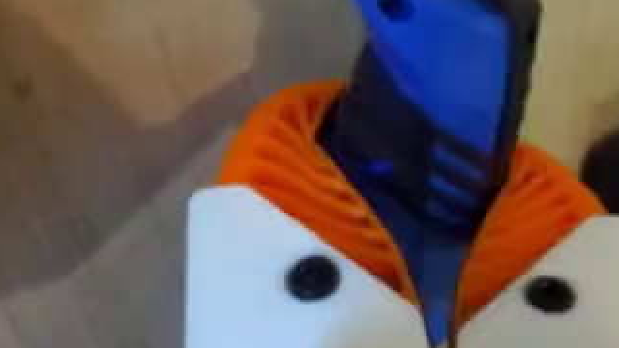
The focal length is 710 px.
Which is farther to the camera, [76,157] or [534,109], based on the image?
[534,109]

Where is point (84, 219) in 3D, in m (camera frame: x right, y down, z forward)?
(-0.053, 0.010, 0.184)

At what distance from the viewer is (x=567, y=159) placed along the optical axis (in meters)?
0.35

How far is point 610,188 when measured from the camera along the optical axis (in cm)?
34.5

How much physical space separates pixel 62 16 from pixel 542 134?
0.23m

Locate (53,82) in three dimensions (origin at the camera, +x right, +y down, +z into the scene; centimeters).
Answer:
(-5.4, -2.0, 16.3)

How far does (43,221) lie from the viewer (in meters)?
0.18

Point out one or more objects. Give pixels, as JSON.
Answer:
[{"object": "blue screwdriver", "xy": [434, 82]}]

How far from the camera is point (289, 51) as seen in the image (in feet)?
0.66

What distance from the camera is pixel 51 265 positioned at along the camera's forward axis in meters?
0.18

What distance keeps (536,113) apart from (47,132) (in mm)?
212

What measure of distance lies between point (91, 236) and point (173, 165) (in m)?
0.03

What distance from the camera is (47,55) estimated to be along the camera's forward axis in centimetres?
16.0

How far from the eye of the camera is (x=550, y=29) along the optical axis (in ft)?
0.94

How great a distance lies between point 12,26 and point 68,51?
0.01 metres

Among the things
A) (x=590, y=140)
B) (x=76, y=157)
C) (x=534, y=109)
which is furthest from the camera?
(x=590, y=140)

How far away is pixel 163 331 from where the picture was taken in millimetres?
217
